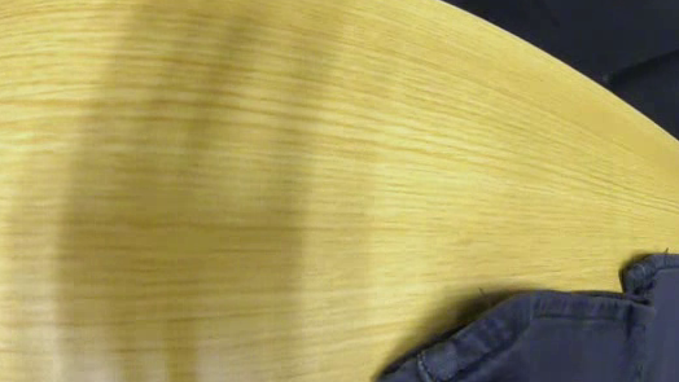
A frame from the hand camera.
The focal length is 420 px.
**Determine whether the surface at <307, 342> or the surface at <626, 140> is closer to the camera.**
the surface at <307, 342>

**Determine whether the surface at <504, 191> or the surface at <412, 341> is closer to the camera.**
the surface at <412, 341>

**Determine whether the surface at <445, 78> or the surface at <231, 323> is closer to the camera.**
the surface at <231, 323>

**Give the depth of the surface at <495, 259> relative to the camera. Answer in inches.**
about 6.1 inches

